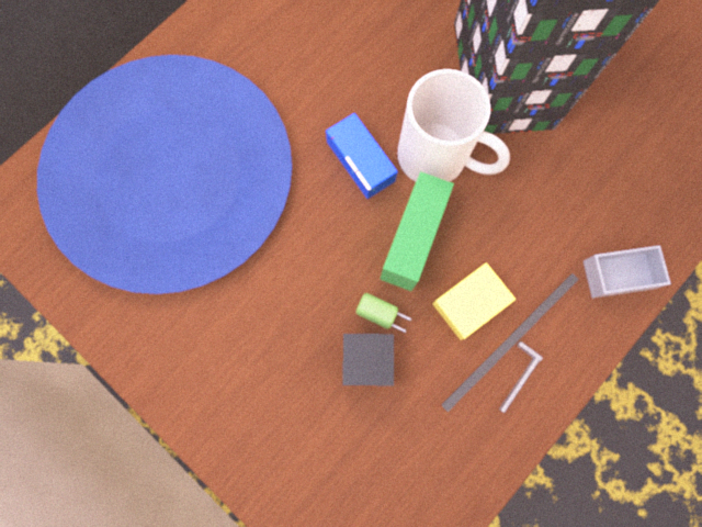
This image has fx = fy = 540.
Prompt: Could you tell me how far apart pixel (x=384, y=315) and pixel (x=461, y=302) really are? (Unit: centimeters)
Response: About 7.7 centimetres

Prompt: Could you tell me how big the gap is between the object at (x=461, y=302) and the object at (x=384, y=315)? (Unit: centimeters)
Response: About 3.0 centimetres

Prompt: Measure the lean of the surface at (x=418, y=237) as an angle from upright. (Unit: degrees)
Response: About 90°

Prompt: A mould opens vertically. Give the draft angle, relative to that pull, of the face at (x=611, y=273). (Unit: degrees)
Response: About 90°

